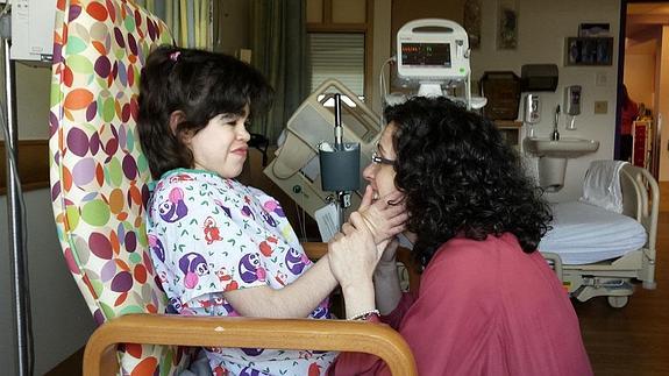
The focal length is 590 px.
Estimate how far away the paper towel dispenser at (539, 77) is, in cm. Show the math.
Opposite edges: (520, 77), (558, 77)
Real span ≈ 32.8 cm
Apparent span = 558 − 520 = 38 px
Distance = focal length × real span / apparent span = 590 × 32.8 / 38 = 509.3 cm
